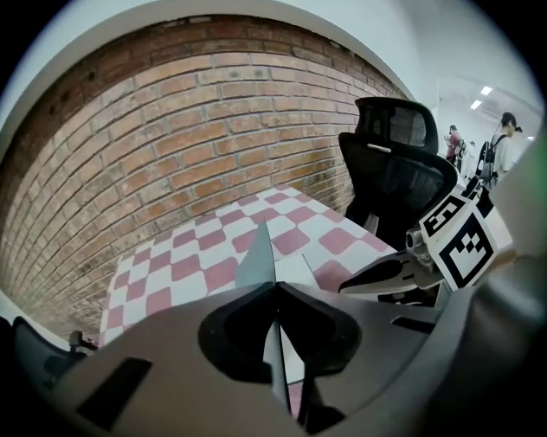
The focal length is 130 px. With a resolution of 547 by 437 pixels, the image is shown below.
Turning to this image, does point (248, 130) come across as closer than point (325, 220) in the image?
No

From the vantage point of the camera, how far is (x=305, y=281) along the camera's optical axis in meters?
0.226

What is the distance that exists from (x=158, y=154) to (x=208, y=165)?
16.4 centimetres

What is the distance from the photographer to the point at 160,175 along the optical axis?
331mm

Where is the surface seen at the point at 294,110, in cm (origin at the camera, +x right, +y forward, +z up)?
(8.5, 43.4, 43.6)

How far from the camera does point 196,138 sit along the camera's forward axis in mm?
336

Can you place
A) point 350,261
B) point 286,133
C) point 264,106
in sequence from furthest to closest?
point 286,133 → point 264,106 → point 350,261

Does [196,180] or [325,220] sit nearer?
[325,220]

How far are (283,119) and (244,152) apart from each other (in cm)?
20.5

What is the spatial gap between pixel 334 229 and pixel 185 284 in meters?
0.392

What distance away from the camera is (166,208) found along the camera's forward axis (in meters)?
0.386

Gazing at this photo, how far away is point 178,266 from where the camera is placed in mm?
290

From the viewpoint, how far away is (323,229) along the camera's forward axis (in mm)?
333

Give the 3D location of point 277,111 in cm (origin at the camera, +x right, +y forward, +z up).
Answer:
(1.4, 40.9, 40.3)

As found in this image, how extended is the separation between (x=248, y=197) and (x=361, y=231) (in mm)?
415

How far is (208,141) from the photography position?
1.180 feet

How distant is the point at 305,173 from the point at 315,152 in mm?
114

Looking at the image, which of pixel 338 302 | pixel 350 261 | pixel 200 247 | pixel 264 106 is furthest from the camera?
pixel 264 106

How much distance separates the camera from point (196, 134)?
331 mm

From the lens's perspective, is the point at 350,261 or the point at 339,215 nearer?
the point at 350,261

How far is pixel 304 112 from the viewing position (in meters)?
0.455

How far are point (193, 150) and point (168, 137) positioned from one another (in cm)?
8.9

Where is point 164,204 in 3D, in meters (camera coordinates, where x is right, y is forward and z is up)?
(-0.381, 0.376, 0.049)
